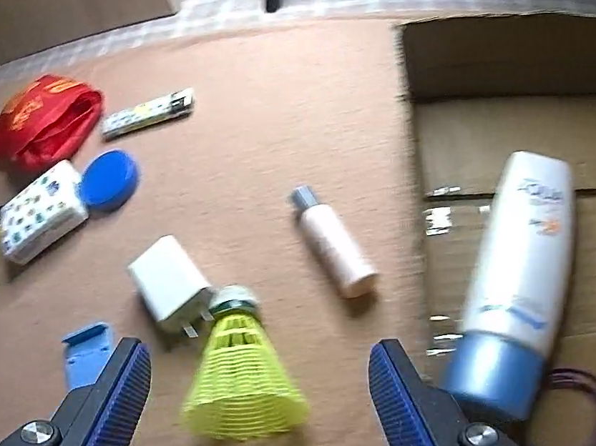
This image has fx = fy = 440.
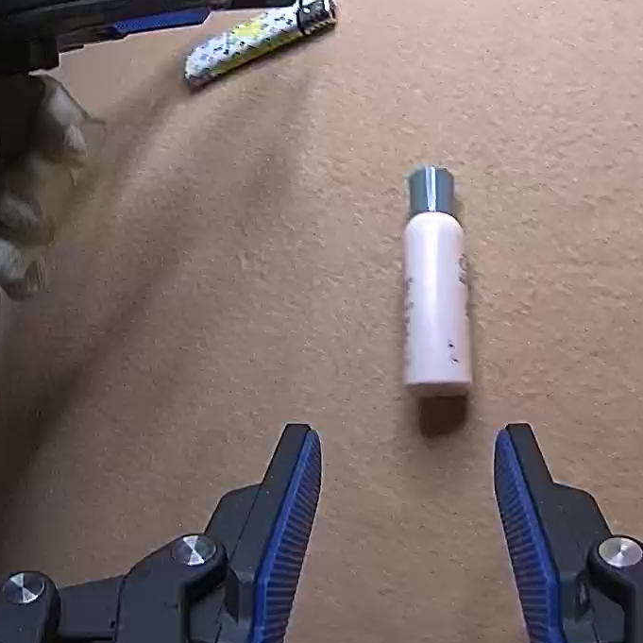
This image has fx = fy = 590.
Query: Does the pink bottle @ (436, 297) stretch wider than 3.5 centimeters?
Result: nope
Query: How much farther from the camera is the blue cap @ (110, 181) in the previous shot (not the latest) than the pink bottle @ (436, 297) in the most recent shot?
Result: 13.4 centimeters
